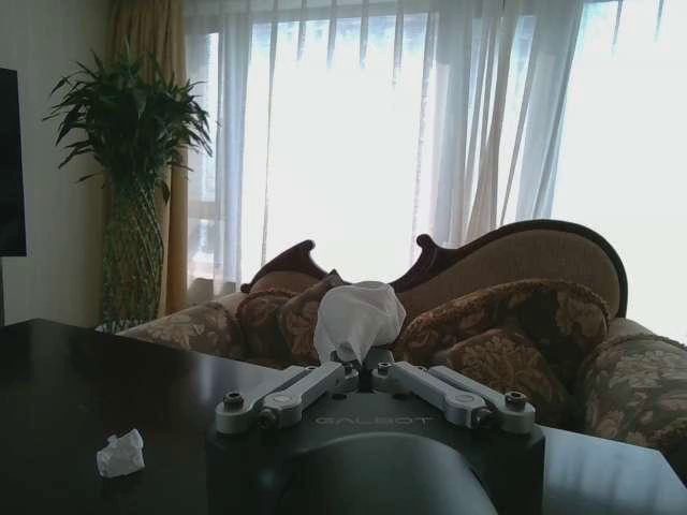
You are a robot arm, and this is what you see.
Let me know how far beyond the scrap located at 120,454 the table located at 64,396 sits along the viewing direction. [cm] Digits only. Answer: 16
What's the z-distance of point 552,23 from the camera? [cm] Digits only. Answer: 214
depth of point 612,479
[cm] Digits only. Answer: 50
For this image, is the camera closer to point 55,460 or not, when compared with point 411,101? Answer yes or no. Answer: Yes.
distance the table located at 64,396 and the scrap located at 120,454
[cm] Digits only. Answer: 23
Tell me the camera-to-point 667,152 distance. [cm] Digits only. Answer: 205
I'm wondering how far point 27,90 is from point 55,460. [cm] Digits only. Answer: 263
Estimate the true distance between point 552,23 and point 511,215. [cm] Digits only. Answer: 100
